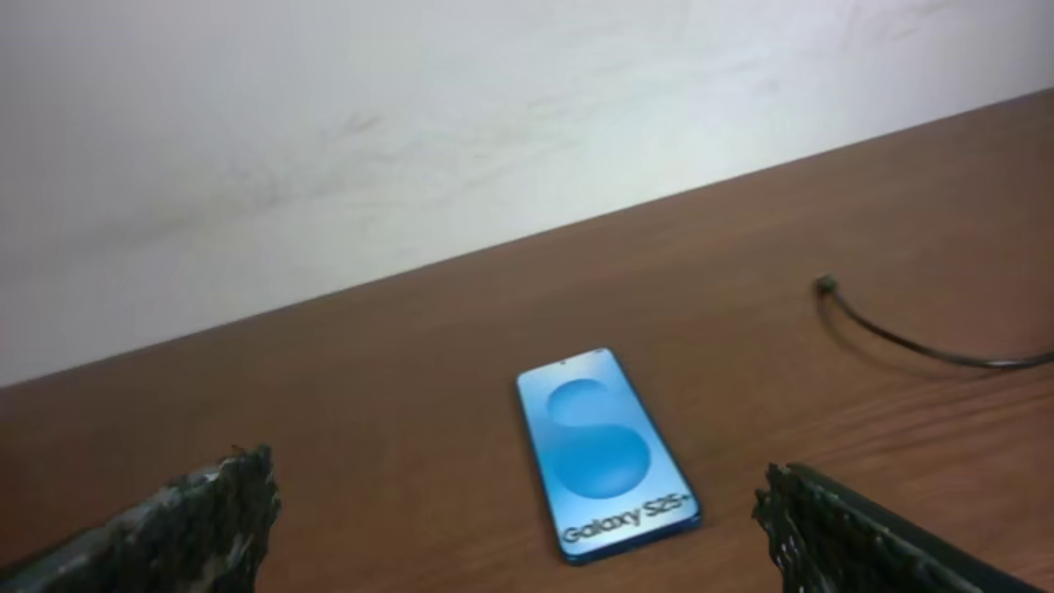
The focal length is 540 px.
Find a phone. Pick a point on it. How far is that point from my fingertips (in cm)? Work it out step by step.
Where the fingertips would meet: at (522, 487), depth ≈ 9.5 cm
Phone: at (623, 503), depth ≈ 28.4 cm
Forward = object depth − fingertip depth = 28.4 − 9.5 = 18.9 cm
Right of the fingertips ≈ 5.1 cm
Down from the fingertips ≈ 7.6 cm
Total distance = √(forward² + right² + down²) = √(18.9² + 5.1² + 7.6²) = 21.0 cm
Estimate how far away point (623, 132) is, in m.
0.600
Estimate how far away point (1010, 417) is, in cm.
28.3
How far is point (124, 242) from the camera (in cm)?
55.9
